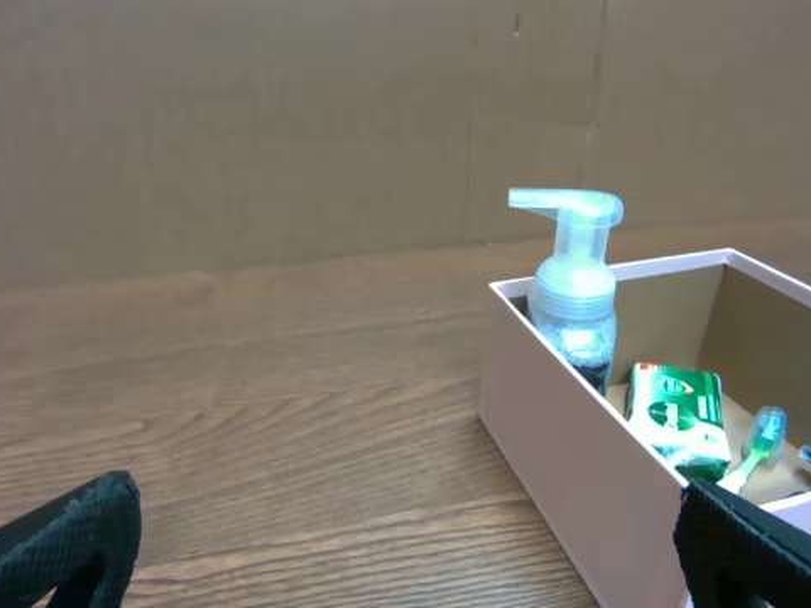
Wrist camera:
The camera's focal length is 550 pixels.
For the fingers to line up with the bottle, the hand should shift 80 mm right.
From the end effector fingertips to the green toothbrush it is 321 mm.
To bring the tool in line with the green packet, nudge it right.
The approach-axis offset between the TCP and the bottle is 181 mm.
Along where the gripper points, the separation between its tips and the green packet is 221 mm.
